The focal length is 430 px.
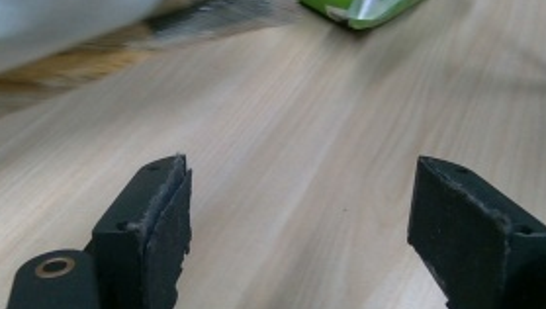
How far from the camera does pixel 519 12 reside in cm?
31.1

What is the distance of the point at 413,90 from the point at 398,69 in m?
0.019

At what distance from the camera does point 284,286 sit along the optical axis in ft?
0.526

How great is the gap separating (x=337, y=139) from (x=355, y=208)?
0.128 feet

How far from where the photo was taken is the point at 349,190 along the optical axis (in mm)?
192

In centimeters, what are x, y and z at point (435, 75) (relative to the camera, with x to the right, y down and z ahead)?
(9.5, -4.7, 25.2)

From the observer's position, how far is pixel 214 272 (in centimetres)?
16.0

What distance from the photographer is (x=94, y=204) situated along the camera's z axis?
0.562ft

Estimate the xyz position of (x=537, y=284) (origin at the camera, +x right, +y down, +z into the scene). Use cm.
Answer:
(4.5, 2.2, 7.2)

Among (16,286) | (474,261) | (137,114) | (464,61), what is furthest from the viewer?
(464,61)

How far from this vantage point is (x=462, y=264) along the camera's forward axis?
0.276ft

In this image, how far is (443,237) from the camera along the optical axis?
0.091 metres

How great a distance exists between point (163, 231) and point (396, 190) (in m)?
0.140

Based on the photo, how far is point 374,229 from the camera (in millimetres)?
181

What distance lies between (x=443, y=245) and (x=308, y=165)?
109mm

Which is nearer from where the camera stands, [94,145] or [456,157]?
[94,145]

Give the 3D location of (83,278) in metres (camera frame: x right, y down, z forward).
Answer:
(-0.028, 0.018, 0.062)

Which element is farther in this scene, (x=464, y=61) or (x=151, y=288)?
(x=464, y=61)

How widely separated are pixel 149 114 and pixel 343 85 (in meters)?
0.105

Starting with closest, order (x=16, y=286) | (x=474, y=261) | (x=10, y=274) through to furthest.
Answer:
(x=16, y=286)
(x=474, y=261)
(x=10, y=274)

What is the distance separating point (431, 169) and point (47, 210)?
0.145 metres

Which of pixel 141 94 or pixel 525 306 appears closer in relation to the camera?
pixel 525 306

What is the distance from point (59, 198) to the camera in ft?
0.561
